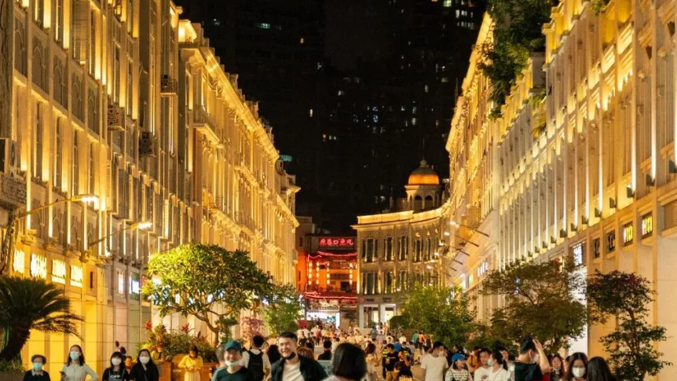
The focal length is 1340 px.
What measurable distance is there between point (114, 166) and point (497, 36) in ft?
81.7

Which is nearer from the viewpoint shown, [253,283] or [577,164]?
[577,164]

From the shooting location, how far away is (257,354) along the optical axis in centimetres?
2451

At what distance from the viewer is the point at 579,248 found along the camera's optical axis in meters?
45.6

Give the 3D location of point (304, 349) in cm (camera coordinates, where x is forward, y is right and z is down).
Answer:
(2099, -54, 249)

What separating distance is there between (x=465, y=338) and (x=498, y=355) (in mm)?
41806

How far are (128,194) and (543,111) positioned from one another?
18080mm

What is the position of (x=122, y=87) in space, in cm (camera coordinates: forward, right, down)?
(5449, -880, -419)

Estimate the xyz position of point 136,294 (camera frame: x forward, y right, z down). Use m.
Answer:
(57.90, -8.73, 4.51)

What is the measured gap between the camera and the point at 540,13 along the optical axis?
63457mm

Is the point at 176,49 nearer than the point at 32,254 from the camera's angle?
No

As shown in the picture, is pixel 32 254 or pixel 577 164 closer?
pixel 32 254

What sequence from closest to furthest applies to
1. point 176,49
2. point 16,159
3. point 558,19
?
point 16,159 → point 558,19 → point 176,49

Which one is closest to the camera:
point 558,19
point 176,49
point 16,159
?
point 16,159

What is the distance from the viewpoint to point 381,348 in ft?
234

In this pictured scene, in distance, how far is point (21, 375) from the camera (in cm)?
2748

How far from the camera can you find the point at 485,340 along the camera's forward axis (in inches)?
1814

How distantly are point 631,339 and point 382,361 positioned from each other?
60.9 ft

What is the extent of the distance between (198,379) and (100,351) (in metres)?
14.3

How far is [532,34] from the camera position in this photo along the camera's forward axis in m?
63.9

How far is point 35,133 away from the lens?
40.0 meters

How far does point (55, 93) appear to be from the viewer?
42.8m

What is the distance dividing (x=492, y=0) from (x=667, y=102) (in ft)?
118
